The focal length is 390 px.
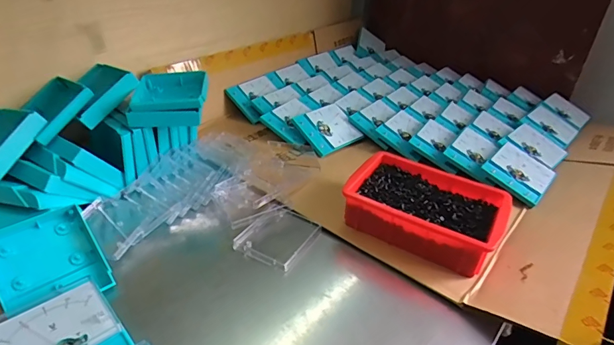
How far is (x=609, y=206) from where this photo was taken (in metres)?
0.581

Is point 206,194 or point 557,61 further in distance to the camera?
point 557,61

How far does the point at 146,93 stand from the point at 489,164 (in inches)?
22.43

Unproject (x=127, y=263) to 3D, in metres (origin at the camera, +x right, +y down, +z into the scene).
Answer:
(-0.230, 0.116, 0.506)

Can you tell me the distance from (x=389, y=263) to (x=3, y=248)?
1.483ft

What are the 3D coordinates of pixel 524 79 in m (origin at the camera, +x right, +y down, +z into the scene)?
(0.574, -0.244, 1.037)

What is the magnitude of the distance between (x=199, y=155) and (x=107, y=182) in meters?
0.146

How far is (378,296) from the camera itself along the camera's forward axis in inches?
18.55

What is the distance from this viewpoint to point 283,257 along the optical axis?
1.675 ft

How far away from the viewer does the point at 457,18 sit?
3.367ft

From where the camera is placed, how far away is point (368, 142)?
0.751m

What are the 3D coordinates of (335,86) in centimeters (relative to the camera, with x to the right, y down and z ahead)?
(6.6, -19.6, 89.7)

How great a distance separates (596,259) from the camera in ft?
1.605

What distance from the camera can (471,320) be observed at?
1.483 feet

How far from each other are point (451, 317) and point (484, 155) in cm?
33.4

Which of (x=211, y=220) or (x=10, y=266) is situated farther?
(x=211, y=220)

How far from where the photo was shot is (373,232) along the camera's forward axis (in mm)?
537

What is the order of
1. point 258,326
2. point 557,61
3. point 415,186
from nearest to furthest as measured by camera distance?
point 258,326 → point 415,186 → point 557,61

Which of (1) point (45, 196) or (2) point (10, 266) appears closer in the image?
(2) point (10, 266)

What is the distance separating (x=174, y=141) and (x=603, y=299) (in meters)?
0.604

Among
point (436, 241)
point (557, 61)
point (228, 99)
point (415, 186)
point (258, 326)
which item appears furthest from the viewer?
point (557, 61)

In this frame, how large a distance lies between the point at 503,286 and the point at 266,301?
0.281m

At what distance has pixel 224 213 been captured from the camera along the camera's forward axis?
0.573 m
